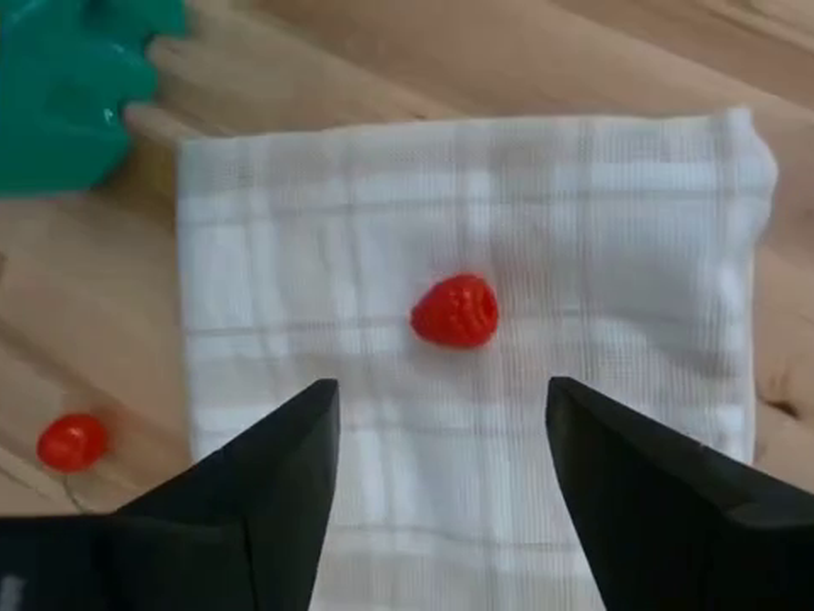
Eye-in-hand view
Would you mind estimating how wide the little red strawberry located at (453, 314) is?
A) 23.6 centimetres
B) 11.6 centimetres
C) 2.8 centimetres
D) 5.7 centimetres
C)
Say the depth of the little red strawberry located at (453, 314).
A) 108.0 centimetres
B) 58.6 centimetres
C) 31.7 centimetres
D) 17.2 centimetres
D)
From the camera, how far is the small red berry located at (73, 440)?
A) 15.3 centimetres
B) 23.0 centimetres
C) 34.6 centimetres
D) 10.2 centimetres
B)
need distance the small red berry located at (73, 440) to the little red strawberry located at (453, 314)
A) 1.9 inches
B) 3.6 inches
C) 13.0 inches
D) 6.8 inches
D)
